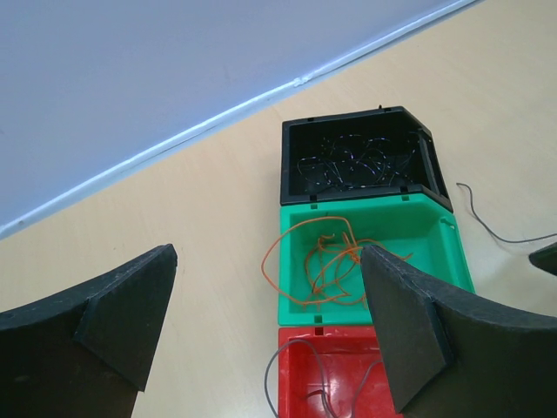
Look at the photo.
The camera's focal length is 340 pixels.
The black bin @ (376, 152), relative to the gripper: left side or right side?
Right.
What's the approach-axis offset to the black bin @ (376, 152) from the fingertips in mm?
244 mm.
